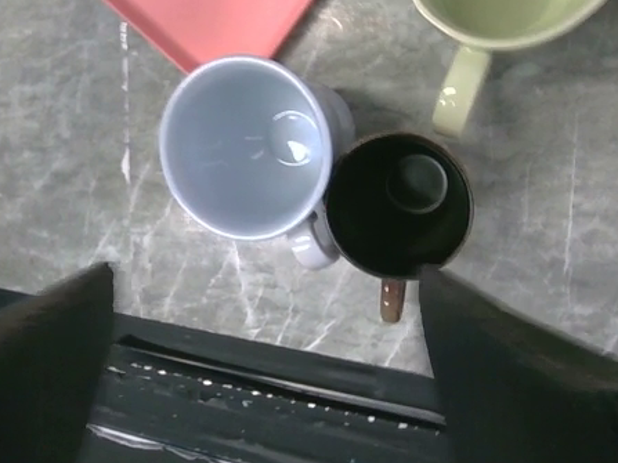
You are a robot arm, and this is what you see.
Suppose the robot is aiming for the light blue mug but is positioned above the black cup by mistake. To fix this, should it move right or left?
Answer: left
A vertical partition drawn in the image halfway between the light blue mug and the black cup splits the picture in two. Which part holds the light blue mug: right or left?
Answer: left
